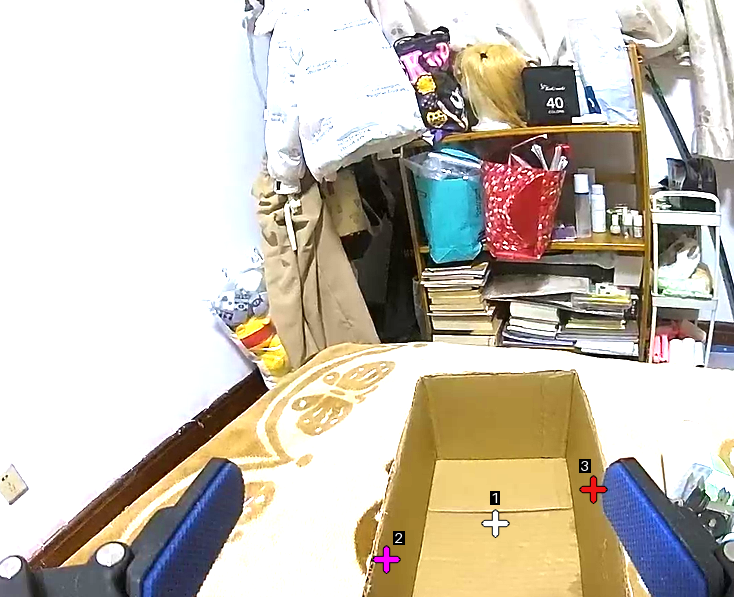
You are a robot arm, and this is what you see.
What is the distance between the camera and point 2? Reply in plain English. The estimated depth of point 2 from the camera is 23.5 cm.
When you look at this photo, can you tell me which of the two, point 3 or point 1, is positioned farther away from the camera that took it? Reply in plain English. In terms of distance to the camera, between point 3 and point 1 the larger belongs to point 1.
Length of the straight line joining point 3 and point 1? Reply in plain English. A string stretched from point 3 to point 1 would measure 10.8 cm.
